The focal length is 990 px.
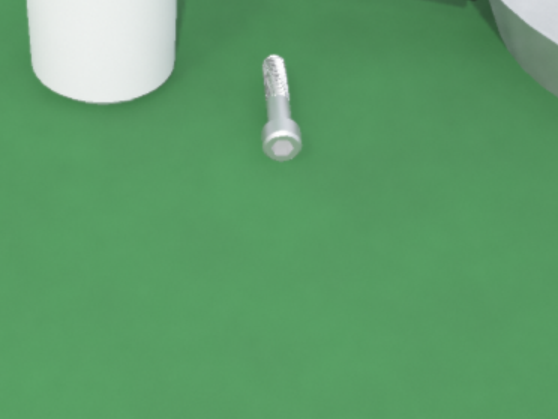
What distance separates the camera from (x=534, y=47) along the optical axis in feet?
1.68

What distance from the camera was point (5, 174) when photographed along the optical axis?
0.45m

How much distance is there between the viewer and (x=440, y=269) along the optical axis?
43.4 centimetres

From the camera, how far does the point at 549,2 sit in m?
0.60

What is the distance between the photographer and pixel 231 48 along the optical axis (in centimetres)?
53.7

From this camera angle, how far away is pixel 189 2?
0.57 metres

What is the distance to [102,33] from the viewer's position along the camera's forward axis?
0.46 meters

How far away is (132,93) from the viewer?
48.6 centimetres
